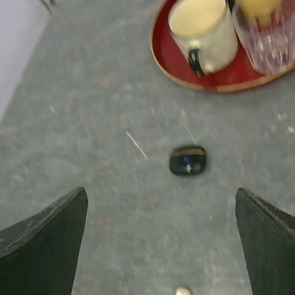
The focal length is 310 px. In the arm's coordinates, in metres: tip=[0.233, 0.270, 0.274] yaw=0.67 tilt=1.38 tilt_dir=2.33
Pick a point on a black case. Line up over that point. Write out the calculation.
Black case: pixel (188, 160)
Where the gripper would land: (256, 267)
Error right in the image ≈ -0.067 m
Error up in the image ≈ 0.139 m
Image right, in the arm's axes = (cos(yaw), sin(yaw)) = (cos(0.67), sin(0.67)) = (0.784, 0.621)
Image up, in the arm's axes = (-sin(yaw), cos(yaw)) = (-0.621, 0.784)
Move = error right * image right + error up * image up = -0.067 * (0.784, 0.621) + 0.139 * (-0.621, 0.784) = (-0.139, 0.067) m
Target = tip + move = (0.233, 0.270) + (-0.139, 0.067) = (0.094, 0.337) m
Length of the move = sqrt((-0.139)^2 + 0.067^2) = 0.154 m
Lined up before the move (within 0.02 m)? 0.154 >= 0.02, so no
